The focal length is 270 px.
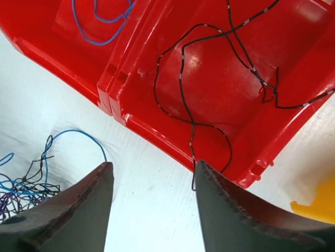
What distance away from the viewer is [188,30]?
237 mm

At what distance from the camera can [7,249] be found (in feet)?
0.144

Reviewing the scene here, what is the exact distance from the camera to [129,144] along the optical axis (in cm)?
29.2

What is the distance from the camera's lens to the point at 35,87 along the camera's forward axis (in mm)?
299

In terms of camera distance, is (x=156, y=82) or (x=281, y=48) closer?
(x=281, y=48)

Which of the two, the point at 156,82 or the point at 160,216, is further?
the point at 160,216

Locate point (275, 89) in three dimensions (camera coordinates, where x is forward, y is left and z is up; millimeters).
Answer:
(232, -91, 31)

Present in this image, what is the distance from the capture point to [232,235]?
0.078 m

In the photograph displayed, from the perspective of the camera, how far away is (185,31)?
0.779 feet

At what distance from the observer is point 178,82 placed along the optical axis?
25.4 cm

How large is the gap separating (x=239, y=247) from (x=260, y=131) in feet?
0.486

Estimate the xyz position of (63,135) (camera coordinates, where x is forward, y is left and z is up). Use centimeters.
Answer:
(31.0, 12.3, -1.0)

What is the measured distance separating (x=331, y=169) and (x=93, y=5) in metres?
0.267

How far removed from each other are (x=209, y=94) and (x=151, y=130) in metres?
0.066

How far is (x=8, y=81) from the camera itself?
0.306m

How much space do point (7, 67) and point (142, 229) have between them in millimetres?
248

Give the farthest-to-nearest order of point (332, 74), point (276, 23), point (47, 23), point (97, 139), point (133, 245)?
1. point (133, 245)
2. point (97, 139)
3. point (47, 23)
4. point (276, 23)
5. point (332, 74)

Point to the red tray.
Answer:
(47, 49)
